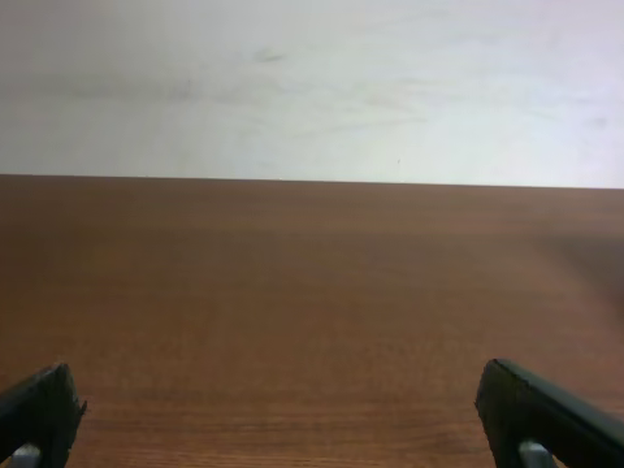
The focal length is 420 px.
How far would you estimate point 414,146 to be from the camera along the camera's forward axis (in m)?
0.608

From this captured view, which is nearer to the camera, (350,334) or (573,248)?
(350,334)

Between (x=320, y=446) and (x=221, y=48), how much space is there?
0.473m

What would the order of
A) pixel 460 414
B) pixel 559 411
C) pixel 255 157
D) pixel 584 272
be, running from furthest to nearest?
1. pixel 255 157
2. pixel 584 272
3. pixel 460 414
4. pixel 559 411

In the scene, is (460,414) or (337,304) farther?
(337,304)

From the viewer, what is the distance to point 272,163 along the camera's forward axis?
2.019 feet

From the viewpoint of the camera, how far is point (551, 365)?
1.107ft

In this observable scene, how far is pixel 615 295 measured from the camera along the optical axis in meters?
0.421

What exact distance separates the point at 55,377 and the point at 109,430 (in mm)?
220

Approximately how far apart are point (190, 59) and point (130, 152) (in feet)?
0.540

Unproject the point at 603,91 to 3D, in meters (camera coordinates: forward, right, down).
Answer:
(0.577, 0.382, -0.187)

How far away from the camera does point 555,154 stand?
620 millimetres

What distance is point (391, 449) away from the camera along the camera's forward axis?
10.55 inches

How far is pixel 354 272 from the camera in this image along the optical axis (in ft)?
1.421

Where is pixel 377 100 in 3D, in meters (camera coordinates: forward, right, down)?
(0.574, 0.087, -0.179)

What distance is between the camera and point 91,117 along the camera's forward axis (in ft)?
1.872

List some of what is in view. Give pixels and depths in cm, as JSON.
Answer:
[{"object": "pale wall", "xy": [282, 78], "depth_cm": 55.4}]

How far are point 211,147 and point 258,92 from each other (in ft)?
0.341
